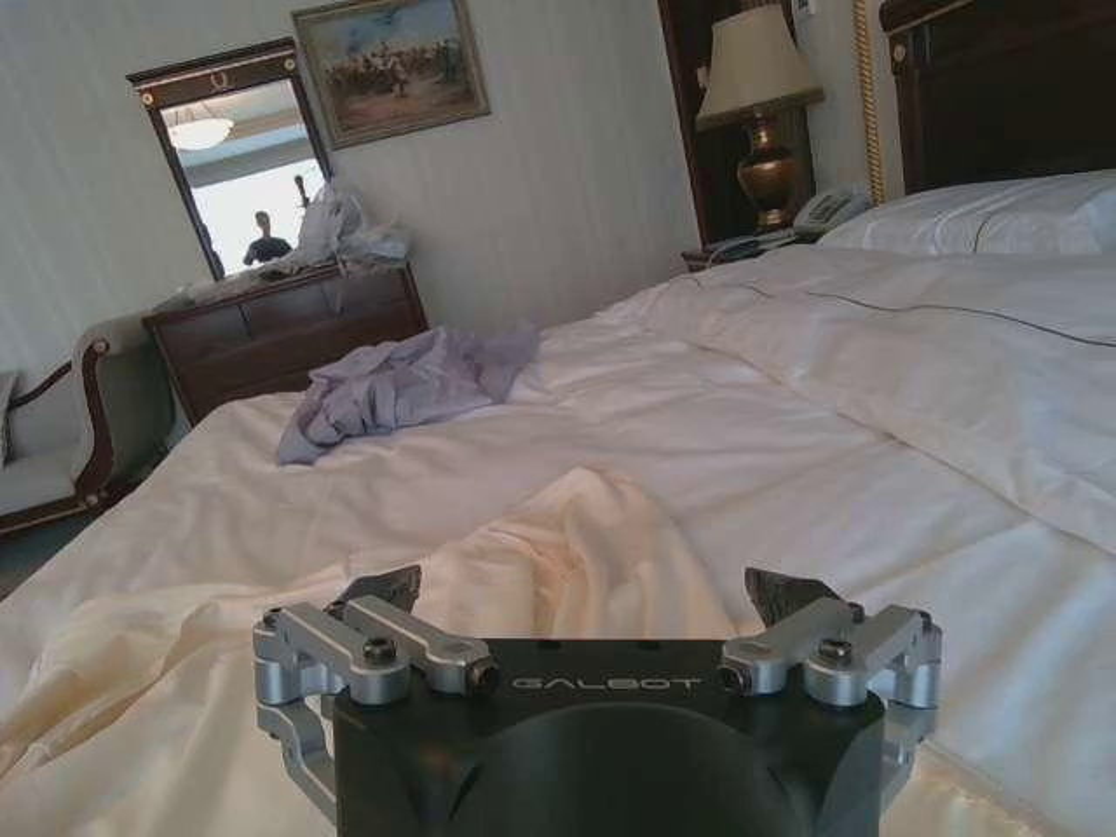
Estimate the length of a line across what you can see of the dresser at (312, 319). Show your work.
Physical size ≈ 112.5 cm
Opposite edges: (167, 365), (415, 288)
Size in pixels = √((415 - 167)² + (365 - 288)²) = 260 px
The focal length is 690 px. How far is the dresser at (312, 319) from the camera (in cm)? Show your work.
Distance = focal length × physical size / size in pixels = 690 × 112.5 / 260 = 298.6 cm
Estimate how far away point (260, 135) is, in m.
3.185
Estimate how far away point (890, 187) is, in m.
2.165
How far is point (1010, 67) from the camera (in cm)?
160.3
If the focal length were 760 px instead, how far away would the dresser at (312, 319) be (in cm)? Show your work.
Distance = focal length × physical size / size in pixels = 760 × 112.5 / 260 = 328.8 cm
